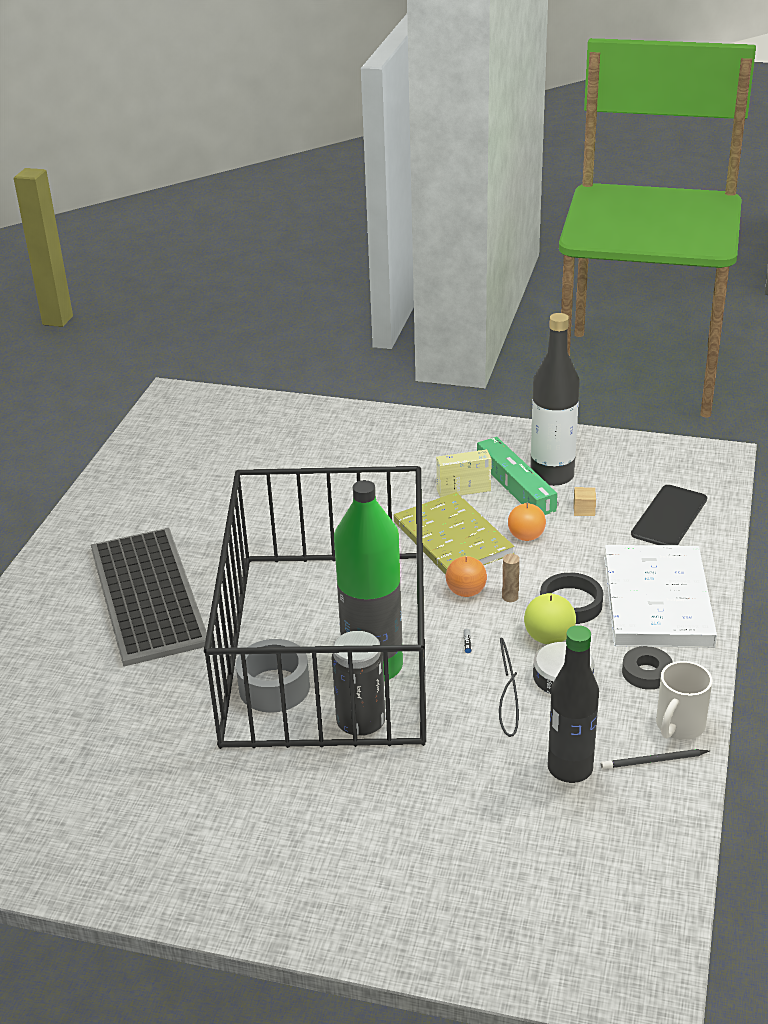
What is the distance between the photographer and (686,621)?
2027mm

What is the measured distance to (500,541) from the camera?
2.21 meters

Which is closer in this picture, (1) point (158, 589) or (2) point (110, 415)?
(1) point (158, 589)

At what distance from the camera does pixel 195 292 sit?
4.35 m

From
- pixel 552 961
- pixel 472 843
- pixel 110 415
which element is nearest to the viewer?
pixel 552 961

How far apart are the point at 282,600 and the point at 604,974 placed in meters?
0.80

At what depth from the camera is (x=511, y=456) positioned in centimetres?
237.1

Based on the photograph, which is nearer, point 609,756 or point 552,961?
point 552,961

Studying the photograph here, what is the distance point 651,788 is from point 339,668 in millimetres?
434

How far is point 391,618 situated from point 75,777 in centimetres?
47.5

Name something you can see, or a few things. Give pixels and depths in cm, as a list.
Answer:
- bottle (369, 572): 186.0 cm

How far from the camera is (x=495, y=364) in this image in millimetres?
3921

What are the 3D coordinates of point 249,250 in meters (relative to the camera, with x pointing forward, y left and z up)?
(4.587, 0.445, 0.865)

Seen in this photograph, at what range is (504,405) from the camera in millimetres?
3740

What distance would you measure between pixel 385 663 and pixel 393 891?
286 mm

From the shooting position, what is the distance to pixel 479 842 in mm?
1735

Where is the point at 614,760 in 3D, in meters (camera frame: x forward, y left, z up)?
(1.828, -0.304, -0.327)

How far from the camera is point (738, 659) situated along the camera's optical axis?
2.89 meters
